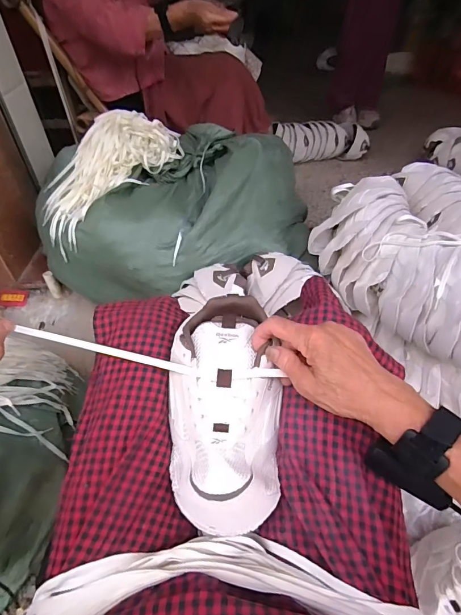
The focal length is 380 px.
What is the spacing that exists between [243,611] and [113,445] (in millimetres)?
191

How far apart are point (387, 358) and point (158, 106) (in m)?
1.110

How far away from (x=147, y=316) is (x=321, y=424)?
0.232 meters

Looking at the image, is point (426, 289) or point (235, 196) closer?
point (426, 289)

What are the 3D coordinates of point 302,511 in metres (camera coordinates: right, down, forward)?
(0.066, 0.189, 0.352)

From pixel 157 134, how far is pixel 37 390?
63.4cm

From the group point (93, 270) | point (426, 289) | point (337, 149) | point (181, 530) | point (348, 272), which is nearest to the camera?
point (181, 530)

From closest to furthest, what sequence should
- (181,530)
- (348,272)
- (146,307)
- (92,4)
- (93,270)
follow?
1. (181,530)
2. (146,307)
3. (348,272)
4. (93,270)
5. (92,4)

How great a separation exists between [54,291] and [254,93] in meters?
0.898

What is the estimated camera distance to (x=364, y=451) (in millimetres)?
364

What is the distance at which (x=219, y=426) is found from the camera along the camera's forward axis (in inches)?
14.60

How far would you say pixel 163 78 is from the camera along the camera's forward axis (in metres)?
1.163

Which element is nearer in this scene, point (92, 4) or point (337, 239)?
point (337, 239)

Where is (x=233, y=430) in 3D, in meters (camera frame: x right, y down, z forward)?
(0.003, 0.120, 0.370)

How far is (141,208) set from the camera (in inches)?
32.93

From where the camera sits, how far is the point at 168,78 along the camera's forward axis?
1.176 meters

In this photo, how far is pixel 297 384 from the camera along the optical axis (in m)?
0.348

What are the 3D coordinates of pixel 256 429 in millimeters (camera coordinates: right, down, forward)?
(26, 123, 383)

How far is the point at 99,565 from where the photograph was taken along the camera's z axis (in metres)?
0.341

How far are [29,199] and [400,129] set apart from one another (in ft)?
5.060

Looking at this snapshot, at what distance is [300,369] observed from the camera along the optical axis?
0.356 m

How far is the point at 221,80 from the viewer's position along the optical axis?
3.850 ft

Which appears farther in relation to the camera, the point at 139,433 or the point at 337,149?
the point at 337,149
